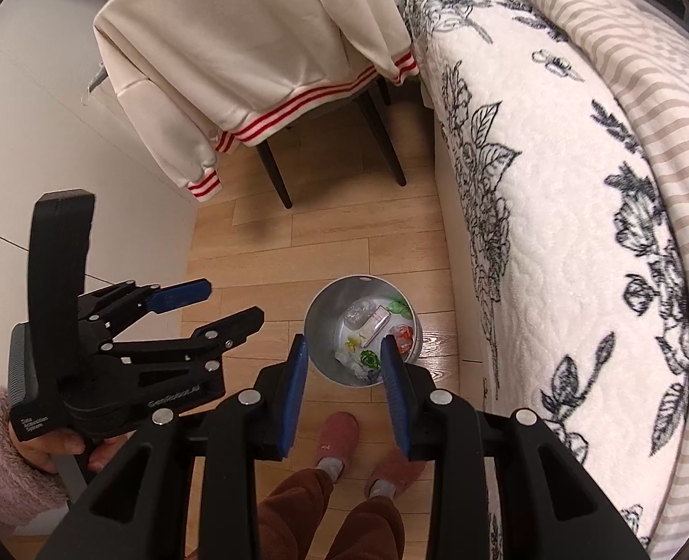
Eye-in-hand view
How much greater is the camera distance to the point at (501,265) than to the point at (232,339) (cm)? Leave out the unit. 7.9
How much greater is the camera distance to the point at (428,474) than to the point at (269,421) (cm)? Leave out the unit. 58.6
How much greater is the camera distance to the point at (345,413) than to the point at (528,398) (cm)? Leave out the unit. 58.9
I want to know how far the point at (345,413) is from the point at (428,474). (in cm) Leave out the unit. 30.9
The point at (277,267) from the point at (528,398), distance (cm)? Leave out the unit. 86.8
